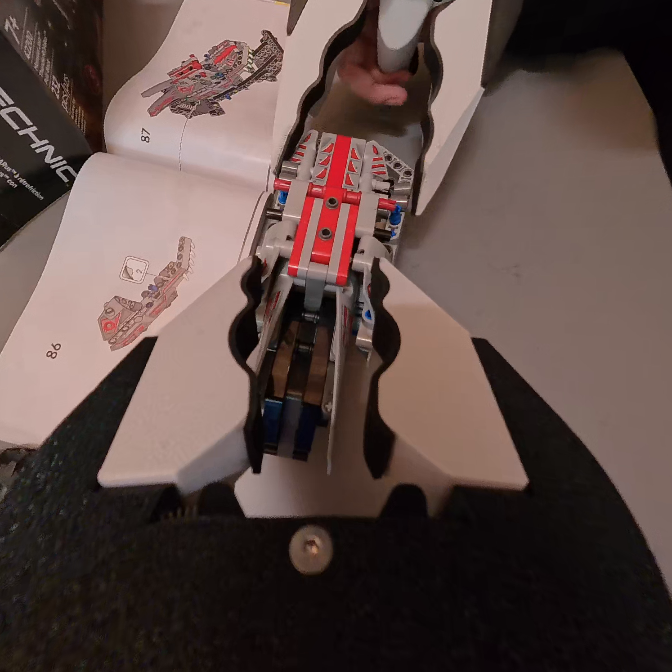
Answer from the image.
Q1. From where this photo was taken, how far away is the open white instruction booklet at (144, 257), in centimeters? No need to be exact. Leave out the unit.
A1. 23

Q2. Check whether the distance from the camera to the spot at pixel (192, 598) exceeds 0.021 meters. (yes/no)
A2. yes

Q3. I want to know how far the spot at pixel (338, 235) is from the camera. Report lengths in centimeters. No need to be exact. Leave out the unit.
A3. 15

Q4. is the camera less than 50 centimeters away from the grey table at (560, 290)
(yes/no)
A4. yes

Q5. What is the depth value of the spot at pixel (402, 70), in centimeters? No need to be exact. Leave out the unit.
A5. 22

